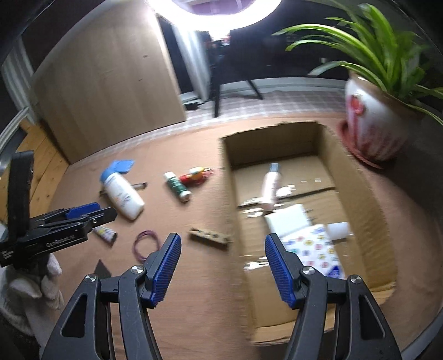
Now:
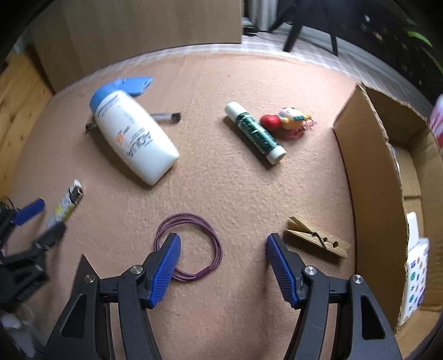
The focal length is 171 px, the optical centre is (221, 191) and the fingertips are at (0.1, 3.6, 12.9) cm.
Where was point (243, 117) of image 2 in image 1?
[170, 179]
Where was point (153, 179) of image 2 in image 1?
[133, 217]
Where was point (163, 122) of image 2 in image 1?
[139, 188]
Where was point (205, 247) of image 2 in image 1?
[153, 245]
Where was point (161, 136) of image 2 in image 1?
[136, 195]
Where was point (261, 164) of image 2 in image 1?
[180, 202]
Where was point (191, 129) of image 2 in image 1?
[150, 190]
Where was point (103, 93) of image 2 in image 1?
[107, 173]
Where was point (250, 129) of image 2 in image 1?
[173, 185]
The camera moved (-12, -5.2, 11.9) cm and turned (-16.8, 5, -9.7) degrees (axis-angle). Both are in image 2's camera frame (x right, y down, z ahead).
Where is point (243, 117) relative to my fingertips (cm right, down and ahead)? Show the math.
Same point in image 1: (170, 179)
Lens distortion: small
Corrected for the turn = (170, 179) rotated by (16.8, -5, 9.7) degrees = (156, 114)
Disparity in x = 156 - 243 = -87 px
Pixels from centre = 156 - 221 = -65 px
Depth = (focal length * move right - pixels from centre * move ahead) / disparity = (171 * (-12) - (-65) * 11.9) / (-87) = (-2052 - (-773.5)) / (-87) = -1278.5 / (-87) = 14.7 cm
Right of the camera ≈ 2.0 cm
Down from the camera ≈ -6.9 cm
From the fingertips = (right, down, depth) - fingertips = (2.0, -6.9, 14.7) - (0.1, 3.6, 12.9) = (1.9, -10.5, 1.8) cm
Is that point where the fingertips would close? no
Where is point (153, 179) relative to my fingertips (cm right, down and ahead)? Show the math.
Same point in image 1: (133, 217)
Lens distortion: too large to triangulate
Estimated depth ≈ 13.4 cm
Right of the camera ≈ -5.7 cm
Down from the camera ≈ -1.0 cm
From the fingertips = (right, down, depth) - fingertips = (-5.7, -1.0, 13.4) - (0.1, 3.6, 12.9) = (-5.8, -4.6, 0.5) cm
Is that point where the fingertips would close? no
